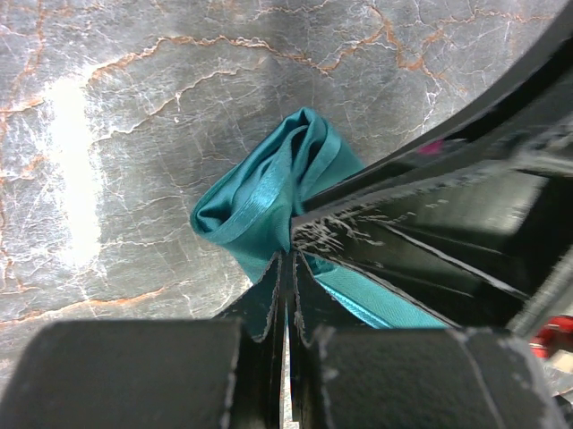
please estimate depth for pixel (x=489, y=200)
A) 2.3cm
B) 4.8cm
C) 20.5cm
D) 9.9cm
D
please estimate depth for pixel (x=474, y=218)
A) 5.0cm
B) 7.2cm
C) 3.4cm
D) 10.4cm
D
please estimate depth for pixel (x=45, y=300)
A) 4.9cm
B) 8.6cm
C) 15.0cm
C
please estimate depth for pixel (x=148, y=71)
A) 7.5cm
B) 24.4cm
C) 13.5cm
C
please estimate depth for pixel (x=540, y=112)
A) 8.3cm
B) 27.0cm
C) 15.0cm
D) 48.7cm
A
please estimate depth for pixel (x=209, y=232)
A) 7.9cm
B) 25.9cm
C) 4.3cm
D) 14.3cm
D
